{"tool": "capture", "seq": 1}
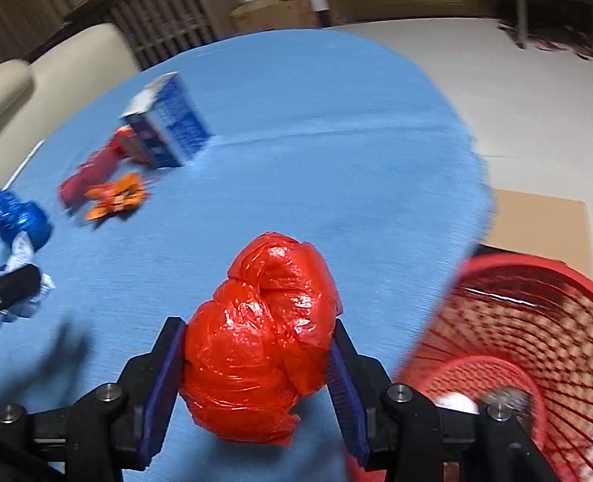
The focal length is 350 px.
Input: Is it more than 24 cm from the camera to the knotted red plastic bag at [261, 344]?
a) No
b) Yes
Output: a) No
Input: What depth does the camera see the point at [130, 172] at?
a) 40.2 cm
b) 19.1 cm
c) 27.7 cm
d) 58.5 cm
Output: a) 40.2 cm
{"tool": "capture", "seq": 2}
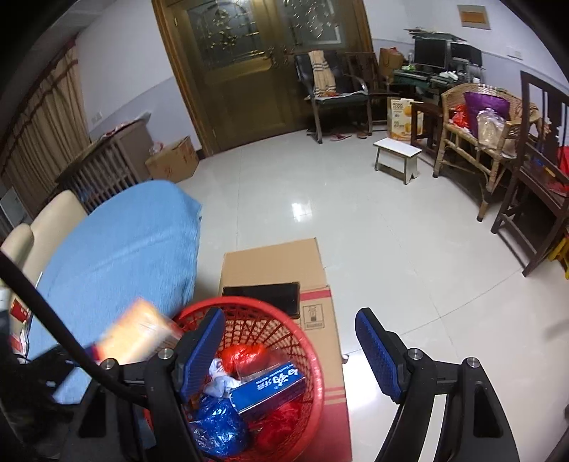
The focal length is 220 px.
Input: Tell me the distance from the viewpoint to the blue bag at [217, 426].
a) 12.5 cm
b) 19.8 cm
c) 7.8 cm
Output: b) 19.8 cm
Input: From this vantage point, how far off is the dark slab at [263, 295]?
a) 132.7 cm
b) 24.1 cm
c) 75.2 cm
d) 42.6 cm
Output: d) 42.6 cm
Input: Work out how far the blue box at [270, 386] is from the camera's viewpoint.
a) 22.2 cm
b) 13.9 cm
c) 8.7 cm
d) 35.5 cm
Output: a) 22.2 cm
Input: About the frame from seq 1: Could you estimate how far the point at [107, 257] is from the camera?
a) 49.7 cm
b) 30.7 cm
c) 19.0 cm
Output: b) 30.7 cm
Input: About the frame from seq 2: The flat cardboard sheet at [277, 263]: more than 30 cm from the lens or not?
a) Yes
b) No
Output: a) Yes
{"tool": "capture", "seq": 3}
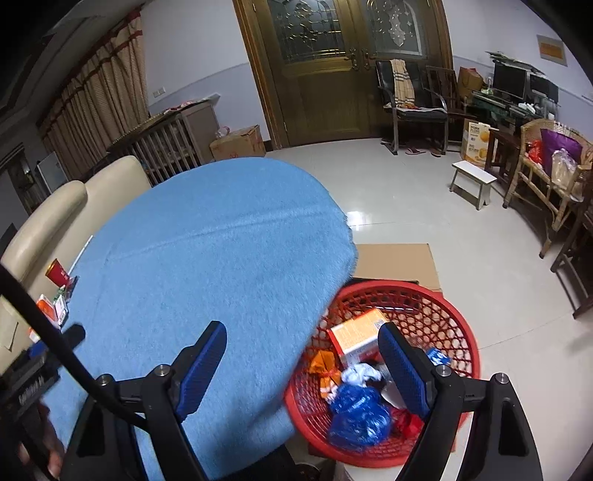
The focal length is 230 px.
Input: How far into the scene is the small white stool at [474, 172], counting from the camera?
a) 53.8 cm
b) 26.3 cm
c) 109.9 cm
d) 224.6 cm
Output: c) 109.9 cm
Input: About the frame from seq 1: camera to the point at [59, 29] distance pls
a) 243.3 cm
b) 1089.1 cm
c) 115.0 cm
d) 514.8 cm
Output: a) 243.3 cm
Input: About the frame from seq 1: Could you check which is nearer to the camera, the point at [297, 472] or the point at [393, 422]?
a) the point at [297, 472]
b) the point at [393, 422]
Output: b) the point at [393, 422]
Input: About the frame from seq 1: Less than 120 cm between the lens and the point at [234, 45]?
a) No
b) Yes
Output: b) Yes
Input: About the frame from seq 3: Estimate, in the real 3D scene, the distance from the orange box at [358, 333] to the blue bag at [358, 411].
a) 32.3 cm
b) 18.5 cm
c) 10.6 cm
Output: c) 10.6 cm
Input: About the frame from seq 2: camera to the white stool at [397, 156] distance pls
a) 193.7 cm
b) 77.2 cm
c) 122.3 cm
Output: c) 122.3 cm
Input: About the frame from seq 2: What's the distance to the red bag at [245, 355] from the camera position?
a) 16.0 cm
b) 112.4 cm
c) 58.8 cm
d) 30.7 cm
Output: d) 30.7 cm
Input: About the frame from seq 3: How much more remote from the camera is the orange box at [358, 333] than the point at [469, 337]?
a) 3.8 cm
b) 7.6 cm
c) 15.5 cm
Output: b) 7.6 cm
